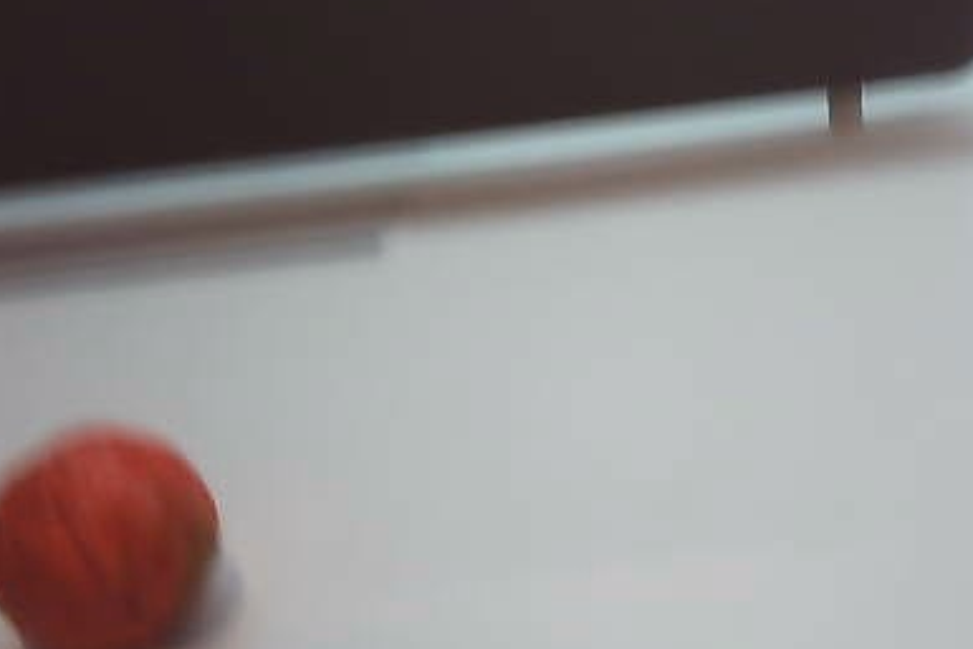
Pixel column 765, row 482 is zero centimetres above the table.
